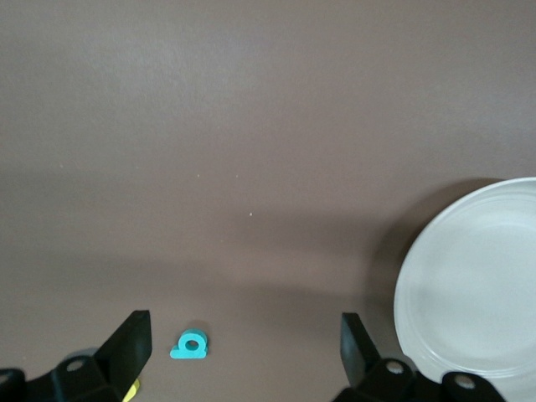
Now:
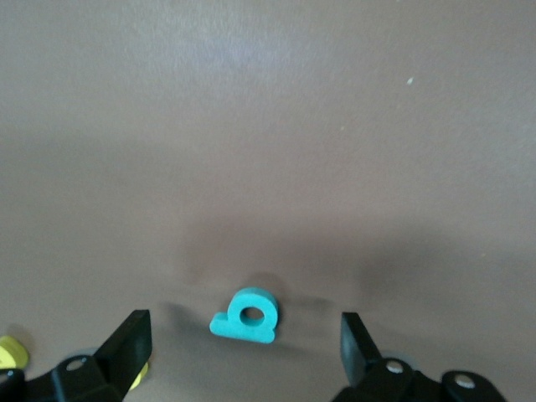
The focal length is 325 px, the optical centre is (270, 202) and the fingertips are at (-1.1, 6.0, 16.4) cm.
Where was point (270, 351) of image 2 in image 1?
[206, 362]
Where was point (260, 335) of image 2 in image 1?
[197, 354]
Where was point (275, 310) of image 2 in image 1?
[204, 340]
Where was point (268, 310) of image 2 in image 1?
[200, 341]
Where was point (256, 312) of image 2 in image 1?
[194, 343]
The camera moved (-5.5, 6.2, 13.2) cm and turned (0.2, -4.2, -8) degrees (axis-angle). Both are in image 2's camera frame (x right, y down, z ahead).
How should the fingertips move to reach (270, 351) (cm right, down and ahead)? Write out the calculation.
Match in image 1: (206, 362)
Lens distortion: small
With the camera's turn undone = (206, 362) rotated by (-0.2, 4.2, 8) degrees = (209, 352)
Disparity in x = 209 - 270 = -61 px
Pixels from centre = 209 - 270 = -61 px
Depth = (focal length × move right - pixels from centre × move ahead) / disparity = (325 × (-5.5) - (-61) × 13.2) / (-61) = (-1787.5 - (-805.2)) / (-61) = -982.3 / (-61) = 16.1 cm
Right of the camera = (x - centre x) × depth / focal length = (270 - 270) × 16.1 / 325 = 0.0 cm
Down from the camera = (y - centre y) × depth / focal length = (351 - 202) × 16.1 / 325 = 7.4 cm
Offset = (right, down, depth) - fingertips = (0.0, 7.4, 16.1) - (-1.1, 6.0, 16.4) = (1.1, 1.4, -0.3) cm
Between the fingers? maybe
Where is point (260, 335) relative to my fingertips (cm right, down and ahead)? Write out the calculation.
Match in image 1: (197, 354)
Lens distortion: small
With the camera's turn undone = (197, 354) rotated by (-0.2, 4.2, 8) degrees = (201, 343)
Disparity in x = 201 - 260 = -59 px
Pixels from centre = 201 - 270 = -69 px
Depth = (focal length × move right - pixels from centre × move ahead) / disparity = (325 × (-5.5) - (-69) × 13.2) / (-59) = (-1787.5 - (-910.8)) / (-59) = -876.7 / (-59) = 14.9 cm
Right of the camera = (x - centre x) × depth / focal length = (260 - 270) × 14.9 / 325 = -0.5 cm
Down from the camera = (y - centre y) × depth / focal length = (335 - 202) × 14.9 / 325 = 6.1 cm
Offset = (right, down, depth) - fingertips = (-0.5, 6.1, 14.9) - (-1.1, 6.0, 16.4) = (0.6, 0.1, -1.5) cm
Between the fingers? yes
